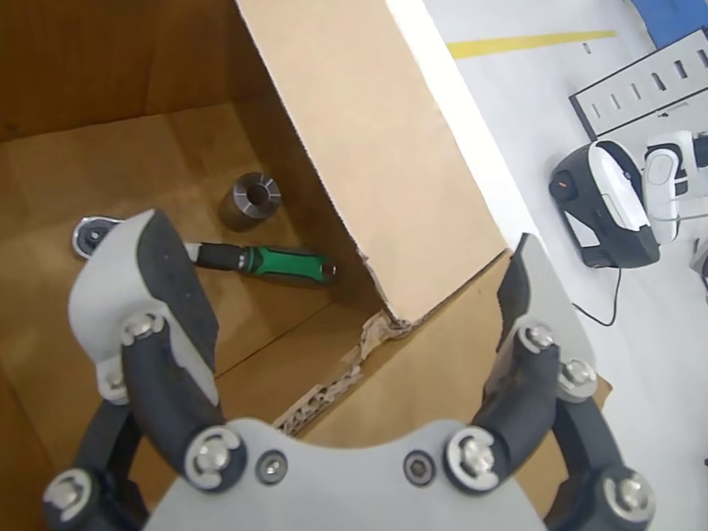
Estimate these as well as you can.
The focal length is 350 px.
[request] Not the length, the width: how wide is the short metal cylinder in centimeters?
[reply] About 3.8 cm
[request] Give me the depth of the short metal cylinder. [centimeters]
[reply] About 27.4 cm
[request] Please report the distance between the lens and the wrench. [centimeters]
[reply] About 29.5 cm
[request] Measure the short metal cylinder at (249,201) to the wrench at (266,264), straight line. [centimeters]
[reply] About 5.6 cm
